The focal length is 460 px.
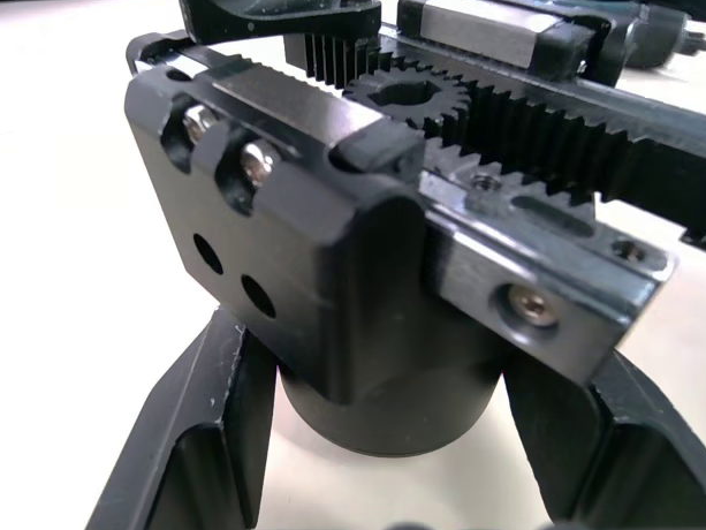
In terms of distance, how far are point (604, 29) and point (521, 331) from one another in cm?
4.3

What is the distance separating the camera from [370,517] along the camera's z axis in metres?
0.092

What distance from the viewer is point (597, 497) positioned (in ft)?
0.209

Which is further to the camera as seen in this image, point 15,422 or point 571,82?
point 15,422

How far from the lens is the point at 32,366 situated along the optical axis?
11.9 cm

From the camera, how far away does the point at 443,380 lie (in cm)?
7.3

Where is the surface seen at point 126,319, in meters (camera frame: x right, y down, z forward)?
(-0.067, 0.016, 0.133)

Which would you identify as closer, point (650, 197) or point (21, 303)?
point (650, 197)

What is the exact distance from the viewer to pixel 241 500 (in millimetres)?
65

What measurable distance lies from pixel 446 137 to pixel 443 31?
2.1 centimetres

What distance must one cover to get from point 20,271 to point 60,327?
0.114 feet

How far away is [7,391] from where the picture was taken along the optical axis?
0.113m

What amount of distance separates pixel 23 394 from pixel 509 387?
0.380 ft

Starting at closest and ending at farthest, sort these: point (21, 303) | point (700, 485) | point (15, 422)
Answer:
1. point (700, 485)
2. point (15, 422)
3. point (21, 303)

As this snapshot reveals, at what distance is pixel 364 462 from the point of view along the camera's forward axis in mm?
98

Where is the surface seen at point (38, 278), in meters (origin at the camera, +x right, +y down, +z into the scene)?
(-0.102, 0.004, 0.145)

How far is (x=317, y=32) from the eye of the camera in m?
0.069

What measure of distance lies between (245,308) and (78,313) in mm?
99

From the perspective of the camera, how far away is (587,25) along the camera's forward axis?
0.062 metres

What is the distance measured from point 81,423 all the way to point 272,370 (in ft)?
0.196

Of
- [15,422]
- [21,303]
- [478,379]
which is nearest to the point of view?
[478,379]

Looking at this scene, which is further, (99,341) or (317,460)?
(99,341)

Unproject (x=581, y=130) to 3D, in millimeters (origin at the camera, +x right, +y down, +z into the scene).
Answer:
(29, -17, 58)
